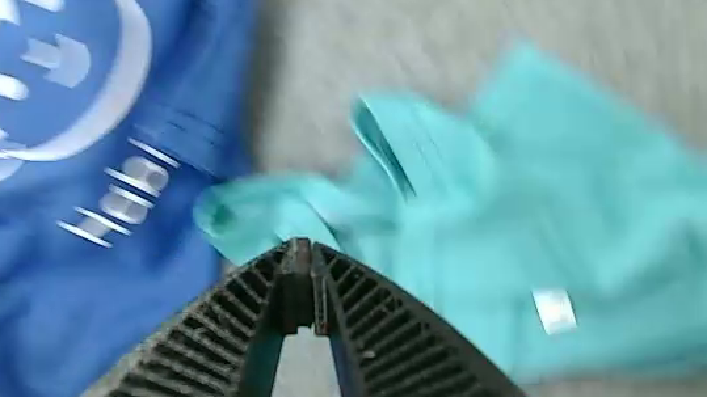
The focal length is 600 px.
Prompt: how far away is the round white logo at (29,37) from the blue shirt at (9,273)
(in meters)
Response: 0.102m

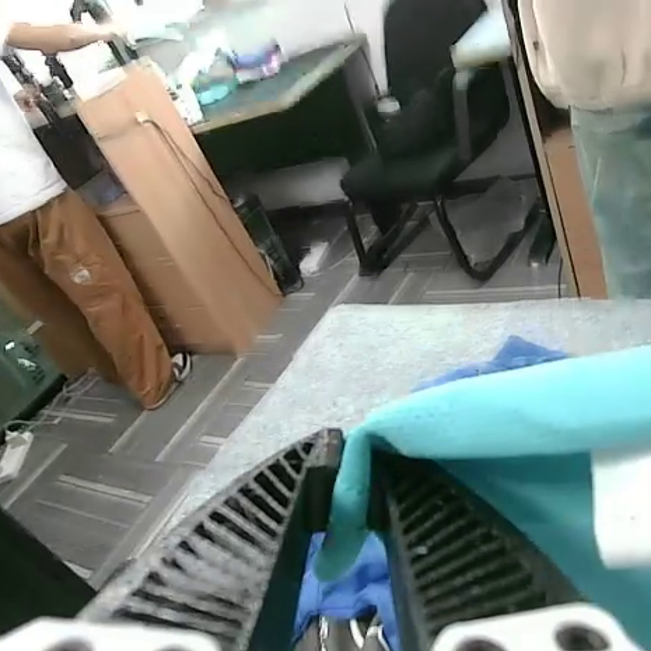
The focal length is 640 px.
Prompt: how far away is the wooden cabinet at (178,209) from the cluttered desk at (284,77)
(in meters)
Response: 0.597m

